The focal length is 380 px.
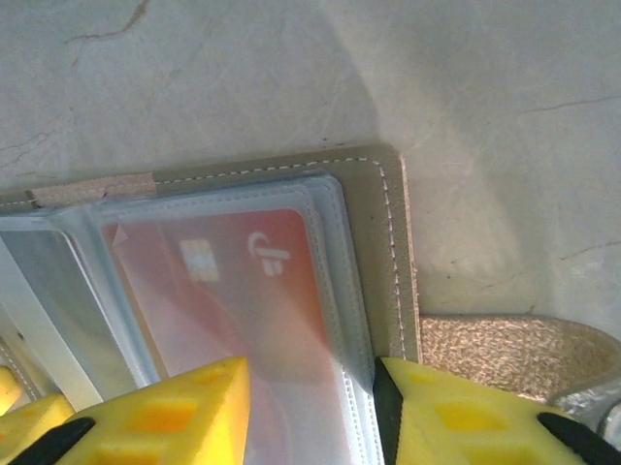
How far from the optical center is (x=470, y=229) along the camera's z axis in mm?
76

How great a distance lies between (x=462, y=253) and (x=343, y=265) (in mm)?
25

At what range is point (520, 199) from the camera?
0.071m

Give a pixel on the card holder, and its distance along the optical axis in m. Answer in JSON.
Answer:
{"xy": [385, 247], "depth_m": 0.081}

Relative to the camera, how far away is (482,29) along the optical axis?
0.206ft

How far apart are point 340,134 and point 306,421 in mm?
75

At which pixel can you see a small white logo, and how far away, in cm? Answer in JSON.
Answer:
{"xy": [269, 254], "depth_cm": 8.4}

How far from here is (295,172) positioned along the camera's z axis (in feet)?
0.270

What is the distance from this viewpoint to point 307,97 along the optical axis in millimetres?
77

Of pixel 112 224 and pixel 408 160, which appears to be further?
pixel 112 224

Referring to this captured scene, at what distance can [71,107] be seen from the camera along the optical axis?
9.7 cm

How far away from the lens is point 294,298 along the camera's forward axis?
0.087 metres

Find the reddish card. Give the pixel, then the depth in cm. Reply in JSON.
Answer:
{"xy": [234, 305], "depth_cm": 9.3}

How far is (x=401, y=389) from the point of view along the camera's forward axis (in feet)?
0.236

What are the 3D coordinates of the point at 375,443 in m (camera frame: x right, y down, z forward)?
(0.018, 0.054, 0.098)

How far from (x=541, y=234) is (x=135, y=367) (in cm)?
11.2

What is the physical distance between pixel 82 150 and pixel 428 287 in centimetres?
9.5

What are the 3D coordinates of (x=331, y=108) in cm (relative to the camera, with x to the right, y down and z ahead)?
(0.5, -2.5, 7.6)

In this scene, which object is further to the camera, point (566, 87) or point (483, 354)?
point (483, 354)
